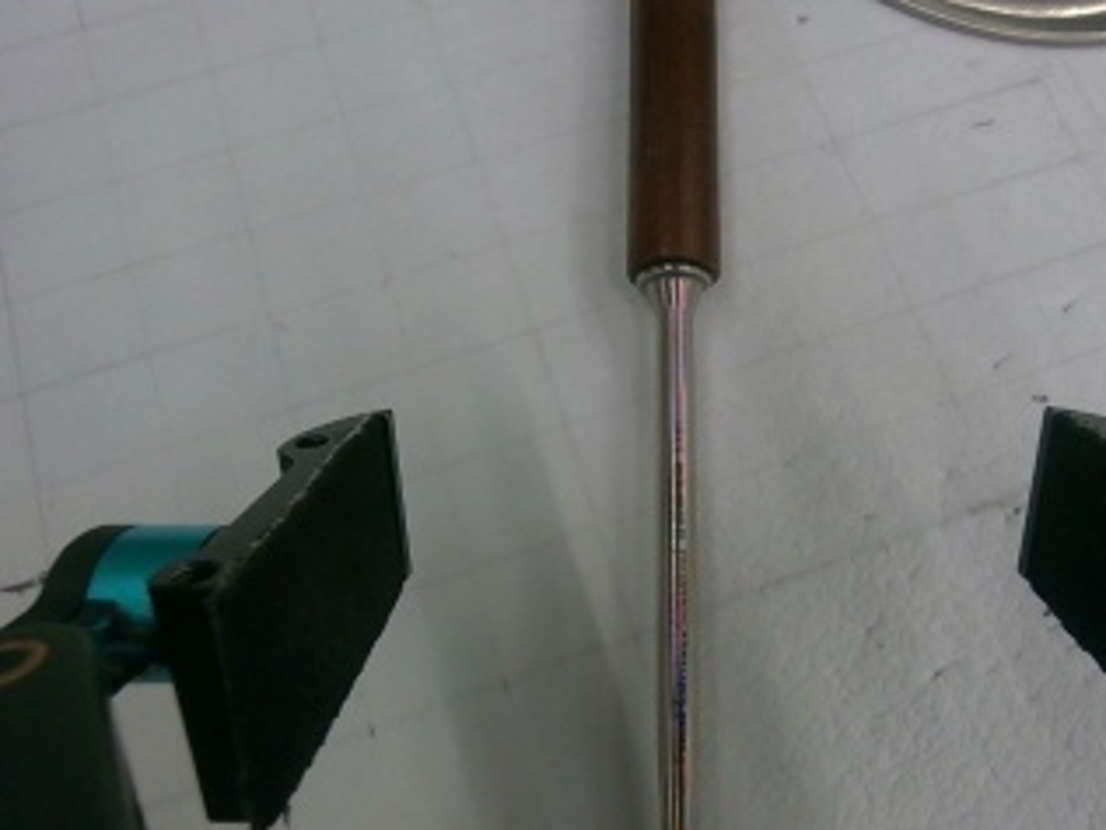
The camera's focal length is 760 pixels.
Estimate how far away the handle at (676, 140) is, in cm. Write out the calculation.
True span ≈ 1.6 cm
Endpoints: (631, 140), (715, 140)
Span in pixels = 715 − 631 = 84 px
Depth = focal length × true span / span in pixels = 760 × 1.6 / 84 = 14.5 cm
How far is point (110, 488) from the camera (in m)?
0.14
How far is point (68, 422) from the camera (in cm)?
14.2
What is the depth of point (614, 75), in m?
0.16
